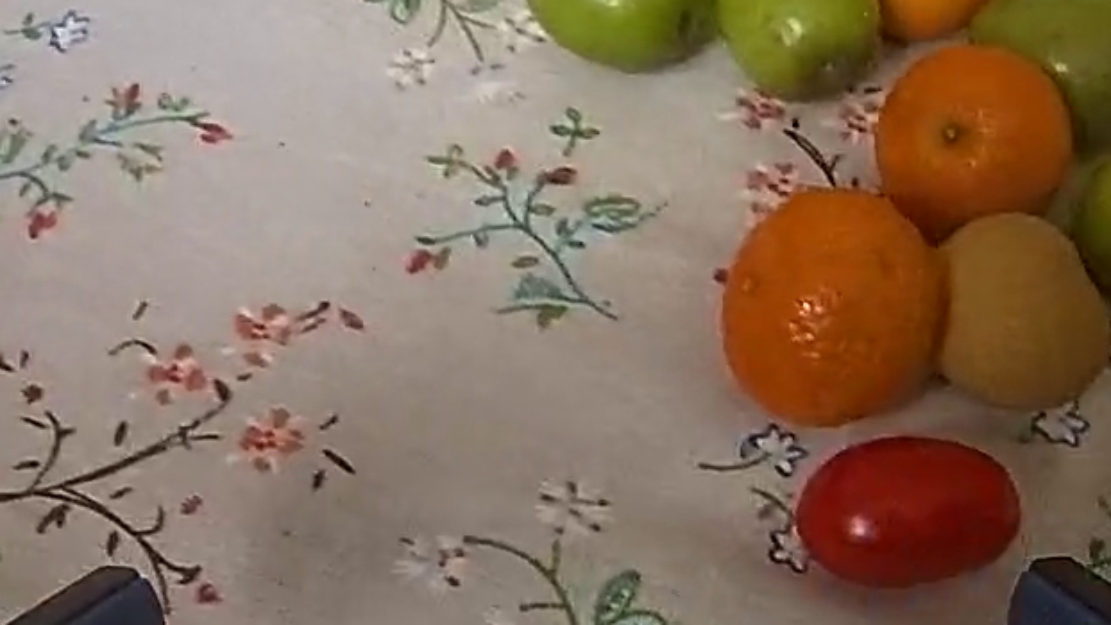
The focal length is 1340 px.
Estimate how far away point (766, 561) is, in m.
0.184
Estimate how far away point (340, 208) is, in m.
0.221
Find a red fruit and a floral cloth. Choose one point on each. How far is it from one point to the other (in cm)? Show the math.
Red fruit: at (895, 507), depth ≈ 17.2 cm
Floral cloth: at (20, 169), depth ≈ 22.5 cm
Gap in the image plane ≈ 15.1 cm
Depth gap = 22.5 − 17.2 = 5.3 cm
Total distance = √(gap in the image plane² + depth gap²) = √(15.1² + 5.3²) = 16.0 cm
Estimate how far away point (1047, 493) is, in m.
0.190
